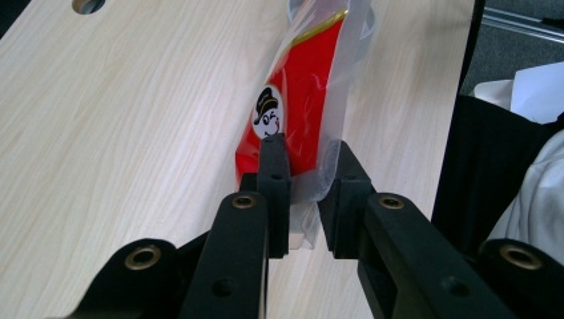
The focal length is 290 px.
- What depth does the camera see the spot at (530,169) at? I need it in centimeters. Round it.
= 35
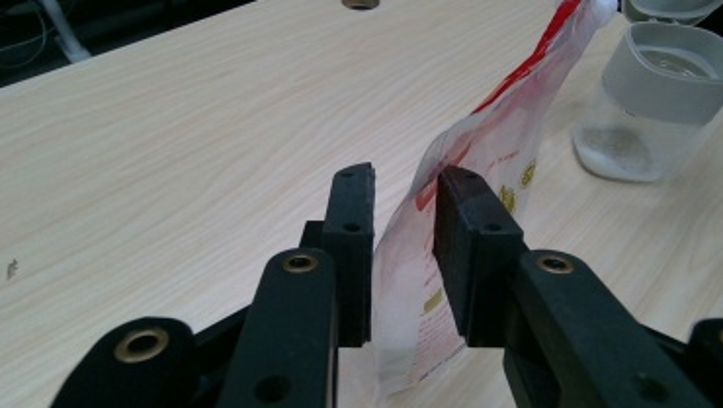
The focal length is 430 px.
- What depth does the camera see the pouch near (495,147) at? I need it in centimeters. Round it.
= 14
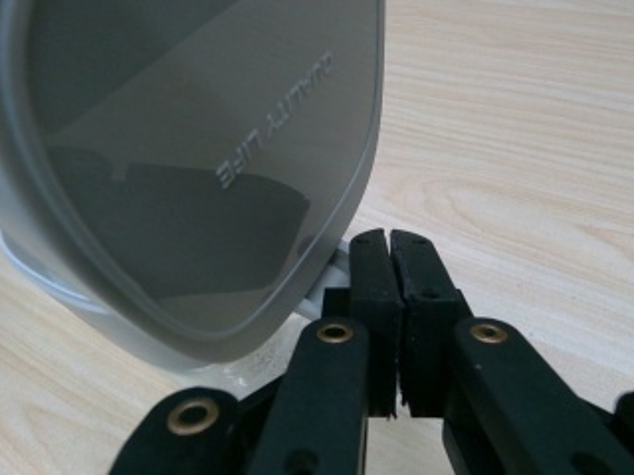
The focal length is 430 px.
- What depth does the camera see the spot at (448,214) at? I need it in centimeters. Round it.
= 23
